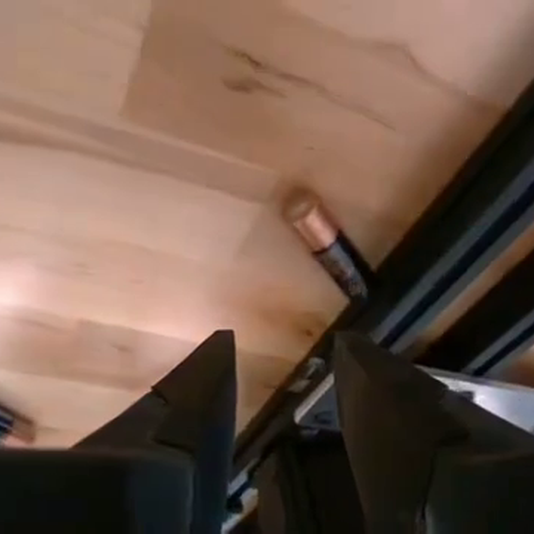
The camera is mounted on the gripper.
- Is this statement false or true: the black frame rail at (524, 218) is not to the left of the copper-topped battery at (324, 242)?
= true
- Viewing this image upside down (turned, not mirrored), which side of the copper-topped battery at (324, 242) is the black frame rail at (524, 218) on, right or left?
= left
